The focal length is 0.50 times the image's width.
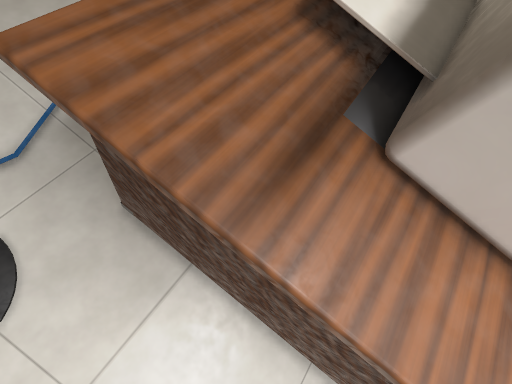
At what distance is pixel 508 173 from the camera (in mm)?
377

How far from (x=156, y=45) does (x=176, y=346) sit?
919 mm

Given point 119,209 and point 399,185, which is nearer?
point 399,185

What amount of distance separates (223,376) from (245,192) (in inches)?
33.30

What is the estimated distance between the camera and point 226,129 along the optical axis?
416 mm

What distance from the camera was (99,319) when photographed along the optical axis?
2.893 ft

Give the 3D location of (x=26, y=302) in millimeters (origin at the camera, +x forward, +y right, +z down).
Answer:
(842, -727, 350)

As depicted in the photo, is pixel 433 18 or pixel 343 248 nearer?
pixel 343 248

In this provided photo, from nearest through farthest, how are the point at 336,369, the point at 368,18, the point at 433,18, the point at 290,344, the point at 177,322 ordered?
the point at 368,18
the point at 433,18
the point at 336,369
the point at 177,322
the point at 290,344

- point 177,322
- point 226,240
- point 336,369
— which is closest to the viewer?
point 226,240

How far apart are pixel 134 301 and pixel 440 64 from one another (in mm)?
1086

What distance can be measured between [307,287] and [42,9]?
170.0 centimetres

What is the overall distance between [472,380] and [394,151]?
359 millimetres

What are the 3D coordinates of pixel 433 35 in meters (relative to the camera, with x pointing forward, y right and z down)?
(0.547, 0.365, -0.322)

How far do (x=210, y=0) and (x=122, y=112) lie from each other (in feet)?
1.016

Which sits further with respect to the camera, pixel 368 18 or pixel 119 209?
pixel 119 209

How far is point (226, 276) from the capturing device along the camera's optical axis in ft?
2.634

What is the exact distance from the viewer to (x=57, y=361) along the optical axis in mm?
813

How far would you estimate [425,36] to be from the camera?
1.757ft

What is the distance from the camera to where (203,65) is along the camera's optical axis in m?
0.449

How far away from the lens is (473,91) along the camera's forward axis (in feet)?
1.122

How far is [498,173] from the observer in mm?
385

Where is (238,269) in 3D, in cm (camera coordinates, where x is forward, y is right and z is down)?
(65.2, -4.3, 19.0)
